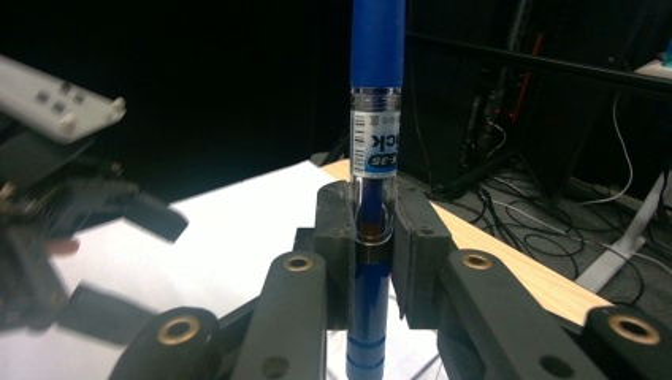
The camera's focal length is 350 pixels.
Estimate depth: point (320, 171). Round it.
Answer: 21 inches
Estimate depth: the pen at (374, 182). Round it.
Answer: 3 inches
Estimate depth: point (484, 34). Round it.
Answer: 53 inches
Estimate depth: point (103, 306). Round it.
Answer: 6 inches
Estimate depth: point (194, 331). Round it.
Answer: 2 inches
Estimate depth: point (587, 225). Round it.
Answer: 58 inches
